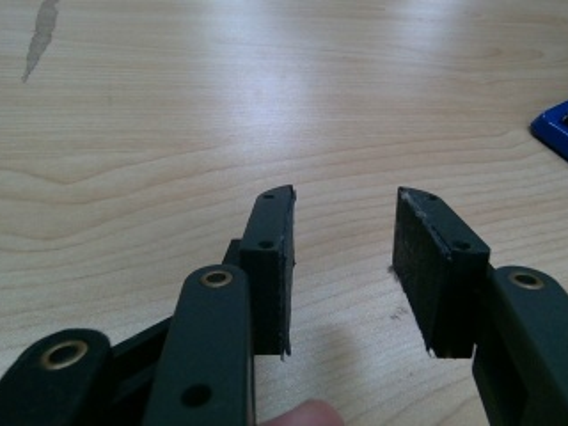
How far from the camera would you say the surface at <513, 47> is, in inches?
12
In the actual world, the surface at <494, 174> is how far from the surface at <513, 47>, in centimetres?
18
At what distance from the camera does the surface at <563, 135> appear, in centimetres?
20
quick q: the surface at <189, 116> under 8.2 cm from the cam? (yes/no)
No.
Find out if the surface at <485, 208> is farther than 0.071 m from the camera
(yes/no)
Yes.
